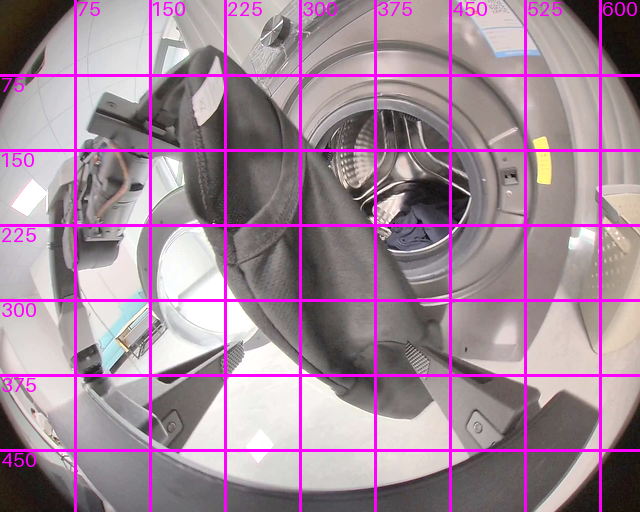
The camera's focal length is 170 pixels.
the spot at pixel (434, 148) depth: 36 cm
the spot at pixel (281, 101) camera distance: 23 cm
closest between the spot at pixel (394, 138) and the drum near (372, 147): The spot at pixel (394, 138)
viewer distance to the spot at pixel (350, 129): 48 cm
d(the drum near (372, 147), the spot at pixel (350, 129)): 10 cm
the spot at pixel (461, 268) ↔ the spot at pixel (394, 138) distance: 38 cm
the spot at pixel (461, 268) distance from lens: 24 cm
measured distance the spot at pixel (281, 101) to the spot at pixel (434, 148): 39 cm
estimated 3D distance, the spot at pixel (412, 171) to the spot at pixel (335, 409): 73 cm
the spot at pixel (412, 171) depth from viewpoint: 43 cm
